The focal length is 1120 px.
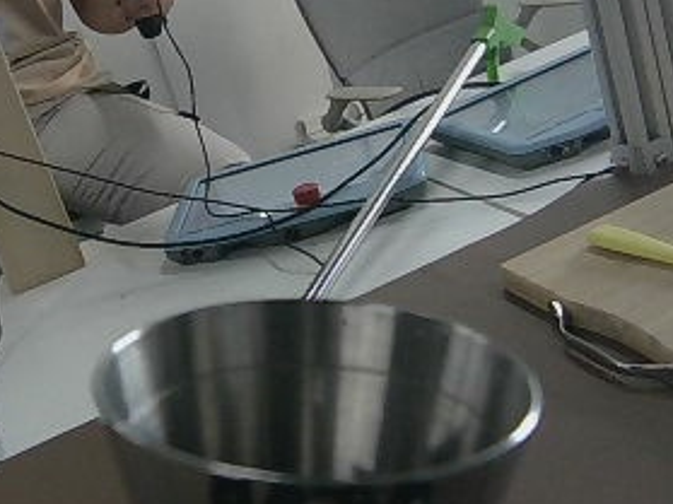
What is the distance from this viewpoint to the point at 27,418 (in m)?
0.986

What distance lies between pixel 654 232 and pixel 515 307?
9.6 cm

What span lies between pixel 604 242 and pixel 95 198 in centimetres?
104.4

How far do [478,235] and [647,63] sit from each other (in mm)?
316

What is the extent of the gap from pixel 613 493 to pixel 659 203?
0.270 metres

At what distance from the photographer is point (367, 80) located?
2334 mm

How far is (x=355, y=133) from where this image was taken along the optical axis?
53.70 inches

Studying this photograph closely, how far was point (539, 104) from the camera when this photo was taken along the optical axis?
1289mm

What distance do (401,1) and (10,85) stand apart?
1.290 m

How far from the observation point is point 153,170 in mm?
1544

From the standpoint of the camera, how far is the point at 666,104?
0.805 meters

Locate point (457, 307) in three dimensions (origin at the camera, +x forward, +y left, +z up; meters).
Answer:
(0.721, -0.075, -0.034)

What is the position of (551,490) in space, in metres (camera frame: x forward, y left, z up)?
(0.534, -0.097, -0.108)

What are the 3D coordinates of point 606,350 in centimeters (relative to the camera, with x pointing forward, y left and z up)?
(62.5, -14.4, -5.2)

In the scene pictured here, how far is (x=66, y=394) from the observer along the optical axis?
1.010 m

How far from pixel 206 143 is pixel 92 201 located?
0.197 meters

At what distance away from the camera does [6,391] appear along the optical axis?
1.053 meters

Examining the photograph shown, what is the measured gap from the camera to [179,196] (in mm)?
1507
